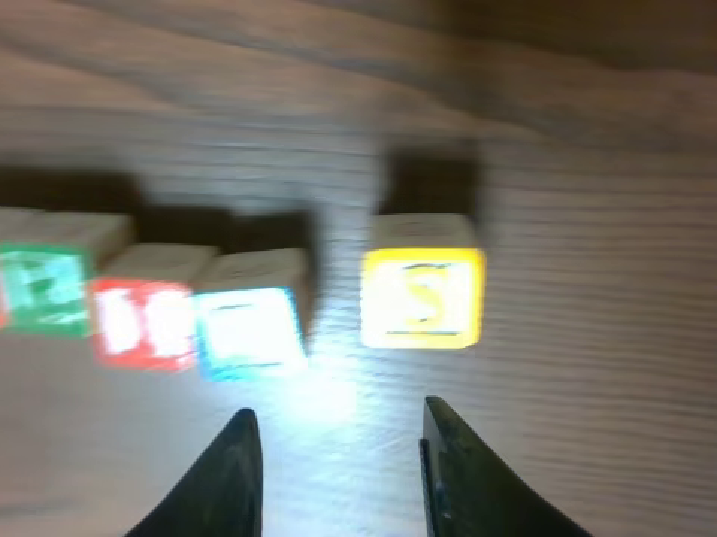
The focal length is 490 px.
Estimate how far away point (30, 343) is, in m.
0.190
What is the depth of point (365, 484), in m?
0.198
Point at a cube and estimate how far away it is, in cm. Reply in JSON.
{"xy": [423, 273], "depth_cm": 12.8}
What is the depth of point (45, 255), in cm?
13.8
